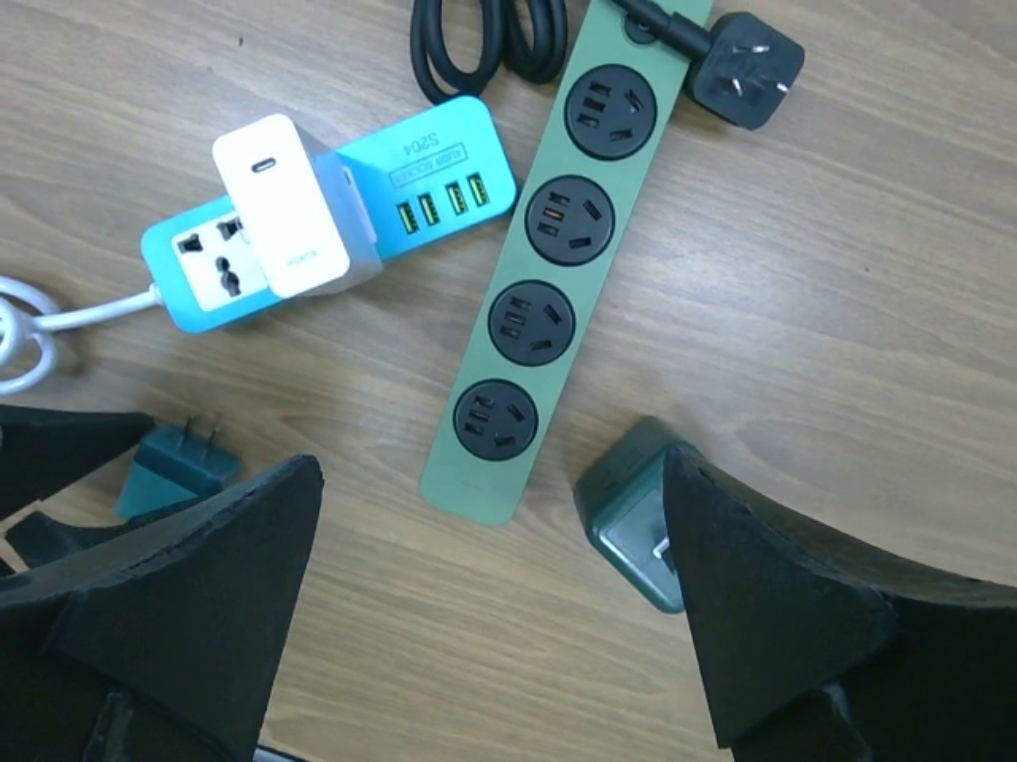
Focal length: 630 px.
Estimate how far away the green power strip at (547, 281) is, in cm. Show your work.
Physical span ≈ 20.8 cm
Edges: (461, 514), (637, 41)
Apparent span = sqrt((637 - 461)^2 + (514 - 41)^2) = 505 px
Depth = focal length * physical span / apparent span = 630 * 20.8 / 505 = 25.9 cm
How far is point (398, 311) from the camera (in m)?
0.293
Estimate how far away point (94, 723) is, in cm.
7.1
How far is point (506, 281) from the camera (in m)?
0.262
